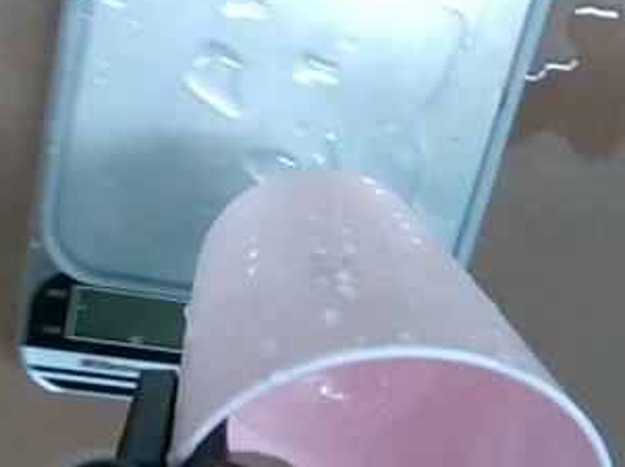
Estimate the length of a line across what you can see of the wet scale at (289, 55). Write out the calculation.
Real size ~ 14.5 cm
Edge pixels: (52, 84), (502, 149)
Apparent size = sqrt((502 - 52)**2 + (149 - 84)**2) = 455 px
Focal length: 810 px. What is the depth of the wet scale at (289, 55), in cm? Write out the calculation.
Depth = focal length * real size / apparent size = 810 * 14.5 / 455 = 25.8 cm
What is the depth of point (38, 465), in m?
0.320
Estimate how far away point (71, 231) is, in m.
0.254
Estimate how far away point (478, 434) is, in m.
0.171
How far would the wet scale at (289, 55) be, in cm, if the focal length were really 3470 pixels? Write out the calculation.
Depth = focal length * real size / apparent size = 3470 * 14.5 / 455 = 110.6 cm
